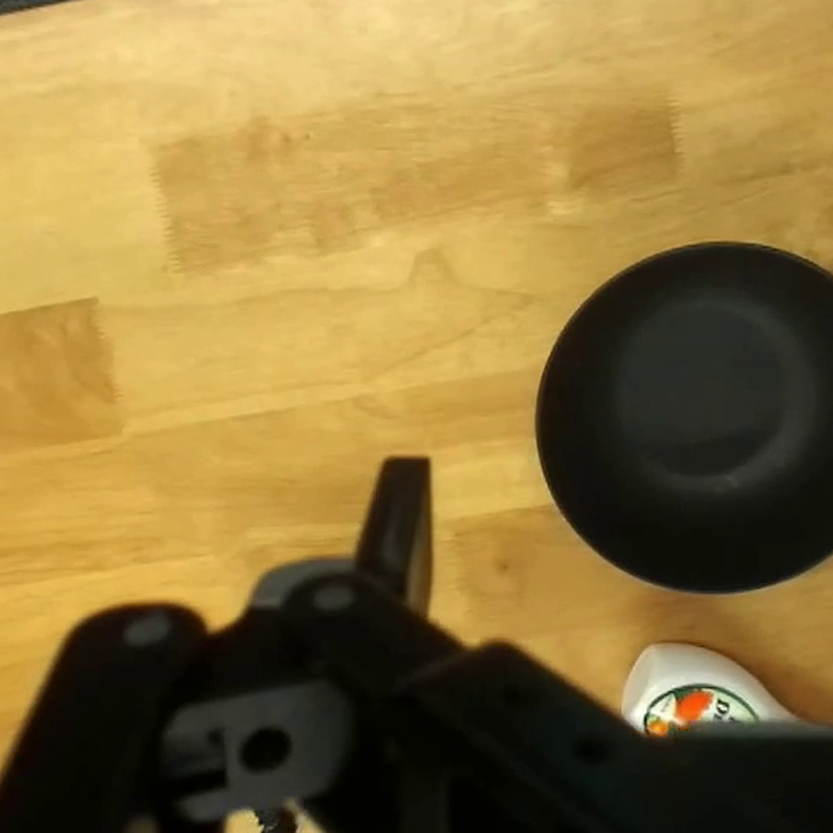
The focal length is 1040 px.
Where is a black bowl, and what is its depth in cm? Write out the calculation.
Position in the image: (718, 430)
Endpoints: (720, 244), (720, 592)
Apparent size = 592 − 244 = 348 px
True size ≈ 16.8 cm
Distance from the camera = focal length × true size / apparent size = 1040 × 16.8 / 348 = 50.2 cm
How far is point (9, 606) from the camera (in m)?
0.611
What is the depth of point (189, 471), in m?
0.584
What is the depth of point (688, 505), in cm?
55.2
